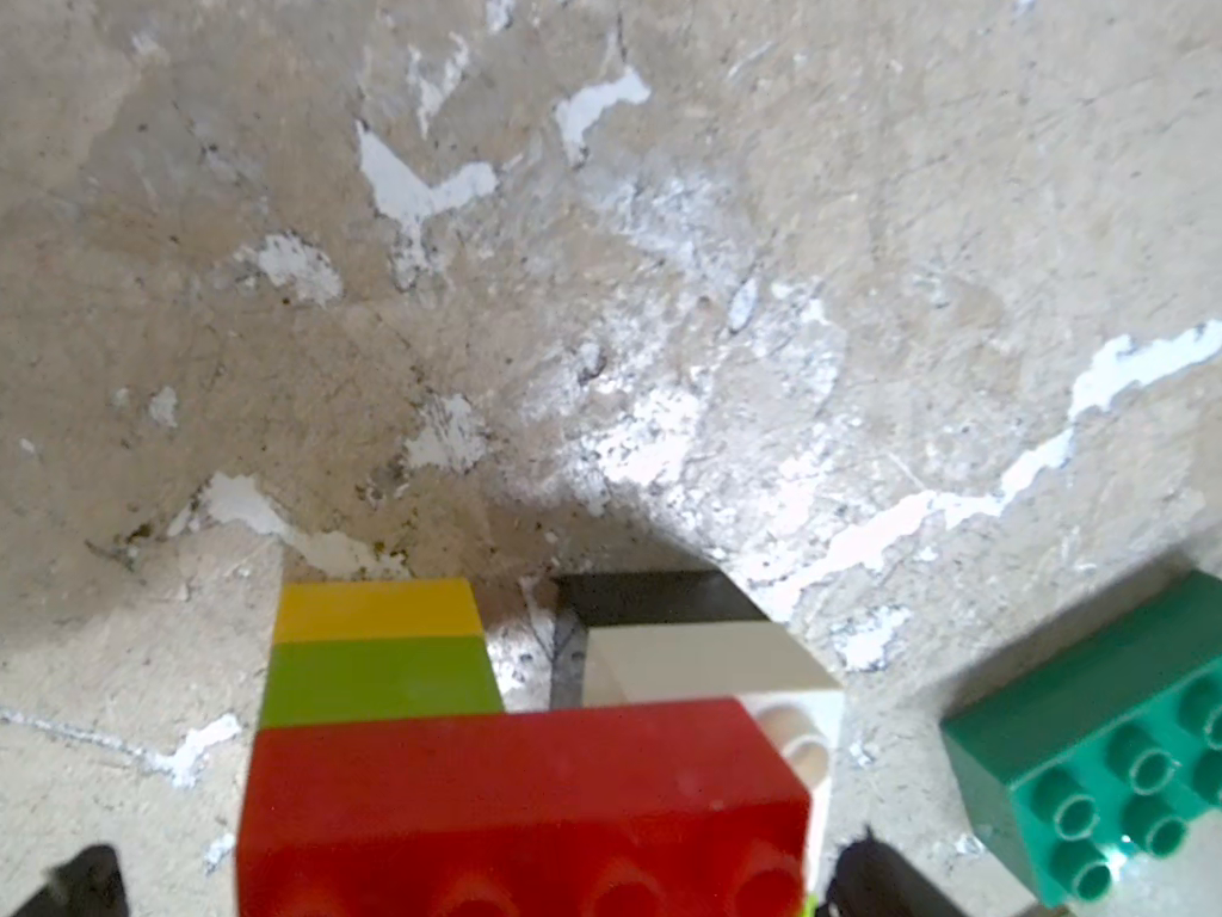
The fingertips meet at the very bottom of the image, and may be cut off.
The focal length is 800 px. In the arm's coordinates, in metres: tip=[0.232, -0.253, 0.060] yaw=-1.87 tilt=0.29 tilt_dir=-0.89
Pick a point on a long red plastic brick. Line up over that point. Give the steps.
Long red plastic brick: pixel (525, 828)
Going straight down, the gripper lands at: (495, 891)
Error right in the picture ≈ 0.001 m
Error up in the picture ≈ 0.016 m
Picture right, in the arm's axes = (cos(yaw), sin(yaw)) = (cos(-1.87), sin(-1.87)) = (-0.295, -0.956)
Picture up, in the arm's axes = (-sin(yaw), cos(yaw)) = (0.956, -0.295)
Move = error right × picture right + error up × picture up = 0.001 × (-0.295, -0.956) + 0.016 × (0.956, -0.295) = (0.015, -0.006) m
New position = tip + move = (0.232, -0.253) + (0.015, -0.006) = (0.247, -0.259) m
Distance to move = √(0.015² + (-0.006)²) = 0.016 m
Already lined up (within 0.02 m)? 0.016 < 0.02, so yes
